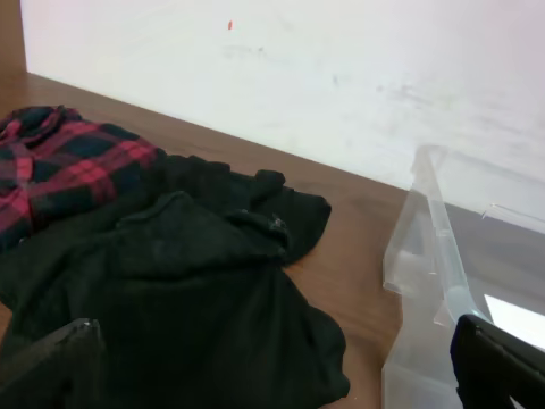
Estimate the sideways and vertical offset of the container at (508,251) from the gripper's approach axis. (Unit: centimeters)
The gripper should go 27.0 cm to the right and 15.7 cm down.
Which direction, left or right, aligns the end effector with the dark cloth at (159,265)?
My answer: left.
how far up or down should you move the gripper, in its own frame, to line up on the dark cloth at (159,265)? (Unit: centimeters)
The gripper should go 7.8 cm down.
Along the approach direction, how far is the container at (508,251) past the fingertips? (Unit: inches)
Still 11.0 in.
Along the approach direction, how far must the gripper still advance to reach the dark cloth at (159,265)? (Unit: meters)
Looks like 0.142 m.
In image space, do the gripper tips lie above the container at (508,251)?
No.
